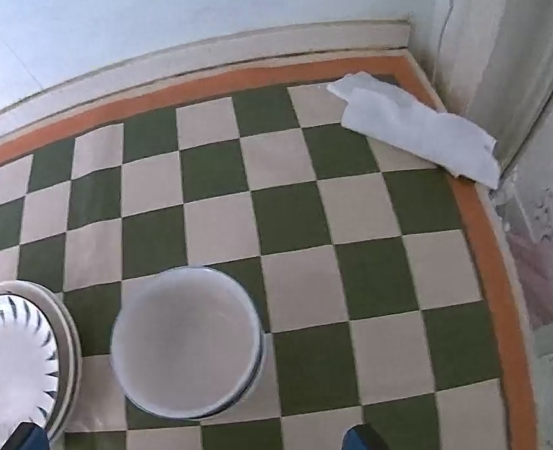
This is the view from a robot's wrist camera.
Operator: how much behind the spot at pixel column 186, row 446 is the spot at pixel column 477, row 195
Robot: By about 10 centimetres.
Operator: Are the camera and the spot at pixel column 143, row 256 separated by more than 100 centimetres? True or false?
Robot: False.
Operator: Please tell me the depth of the spot at pixel column 336, row 364 as seen from the camera.
Robot: 34 centimetres or so.
Operator: From this vantage point, how far off is the spot at pixel column 395, row 25?
Robot: The spot at pixel column 395, row 25 sits about 50 centimetres away.
